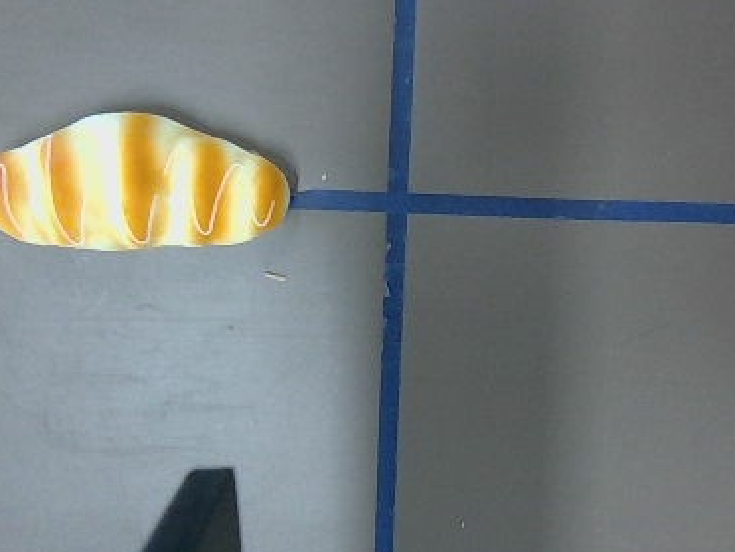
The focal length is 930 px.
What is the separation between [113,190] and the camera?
1.367 feet

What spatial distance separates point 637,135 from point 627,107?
1.4cm

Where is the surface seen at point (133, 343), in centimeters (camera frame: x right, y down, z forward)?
(-11.4, 3.3, 46.6)

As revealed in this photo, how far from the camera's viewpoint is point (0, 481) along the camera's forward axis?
484mm

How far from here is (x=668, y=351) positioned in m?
0.47

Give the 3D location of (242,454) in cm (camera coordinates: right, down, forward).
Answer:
(-6.3, 9.1, 48.0)

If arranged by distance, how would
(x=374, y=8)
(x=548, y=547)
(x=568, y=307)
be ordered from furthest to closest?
(x=548, y=547) > (x=568, y=307) > (x=374, y=8)

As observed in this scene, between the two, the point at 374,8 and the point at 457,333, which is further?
the point at 457,333

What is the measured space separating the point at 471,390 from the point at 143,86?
217 mm

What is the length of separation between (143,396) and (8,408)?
0.214 ft

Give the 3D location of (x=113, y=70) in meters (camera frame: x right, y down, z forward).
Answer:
(-0.116, -0.094, 0.434)

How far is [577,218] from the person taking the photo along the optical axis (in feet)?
1.48

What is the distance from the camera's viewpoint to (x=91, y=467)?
48.2 centimetres

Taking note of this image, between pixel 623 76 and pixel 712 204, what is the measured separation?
7.9 cm

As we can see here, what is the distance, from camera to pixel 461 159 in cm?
44.3

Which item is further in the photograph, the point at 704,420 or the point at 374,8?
the point at 704,420

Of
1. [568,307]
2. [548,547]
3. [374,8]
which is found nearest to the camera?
[374,8]

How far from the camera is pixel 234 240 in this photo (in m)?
0.43

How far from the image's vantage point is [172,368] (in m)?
0.47

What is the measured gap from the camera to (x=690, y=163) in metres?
0.44

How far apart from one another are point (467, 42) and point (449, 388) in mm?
172

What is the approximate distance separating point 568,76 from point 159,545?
1.180 ft
